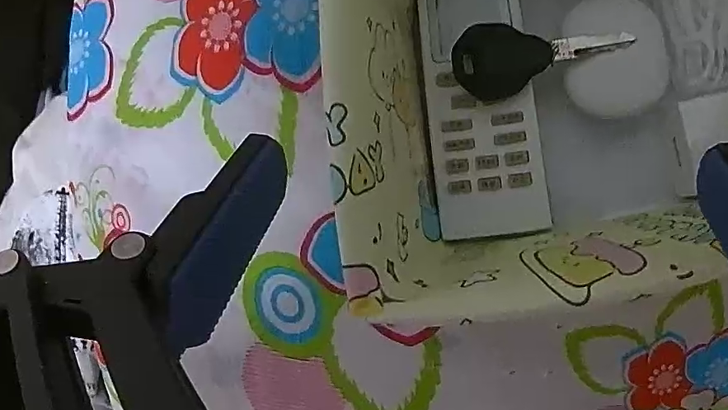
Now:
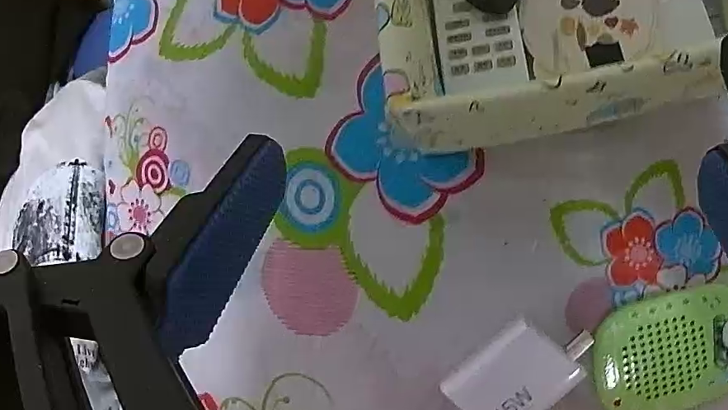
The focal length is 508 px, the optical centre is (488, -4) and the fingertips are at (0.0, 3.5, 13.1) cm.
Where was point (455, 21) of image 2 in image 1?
[454, 121]
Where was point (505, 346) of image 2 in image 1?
out of view
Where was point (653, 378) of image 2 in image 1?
out of view
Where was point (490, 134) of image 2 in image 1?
[496, 258]
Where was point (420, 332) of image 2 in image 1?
out of view
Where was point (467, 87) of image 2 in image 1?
[469, 207]
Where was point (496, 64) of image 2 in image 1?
[507, 183]
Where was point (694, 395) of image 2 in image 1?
out of view
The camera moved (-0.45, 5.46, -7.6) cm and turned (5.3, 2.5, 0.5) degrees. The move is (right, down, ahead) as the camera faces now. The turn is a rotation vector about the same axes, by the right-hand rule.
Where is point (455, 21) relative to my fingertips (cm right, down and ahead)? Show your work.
Match in image 1: (454, 121)
Lens distortion: small
Corrected for the turn = (454, 121) rotated by (-5.3, -2.5, -0.5) degrees = (432, 173)
Parallax in y = 173 - 21 = 152 px
Pixels from centre = 173 - (-4) = 177 px
Depth = (focal length * move down - pixels from centre * move ahead) / parallax = (508 * 5.46 - 177 * (-7.6)) / 152 = (2773.68 - (-1345.2)) / 152 = 4118.88 / 152 = 27.1 cm
Right of the camera = (x - centre x) * depth / focal length = (455 - 488) * 27.1 / 508 = -1.8 cm
Down from the camera = (y - centre y) * depth / focal length = (21 - (-4)) * 27.1 / 508 = 1.3 cm
From the fingertips = (right, down, depth) - fingertips = (-1.8, 1.3, 27.1) - (0.0, 3.5, 13.1) = (-1.8, -2.2, 14.0) cm
Between the fingers? no
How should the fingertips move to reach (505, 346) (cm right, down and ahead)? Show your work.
Match in image 1: out of view, so can't triangulate
Estimated depth: about 19.6 cm
Right of the camera: about 0.8 cm
Down from the camera: about 16.4 cm
From the fingertips = (right, down, depth) - fingertips = (0.8, 16.4, 19.6) - (0.0, 3.5, 13.1) = (0.8, 12.9, 6.5) cm
Between the fingers? no
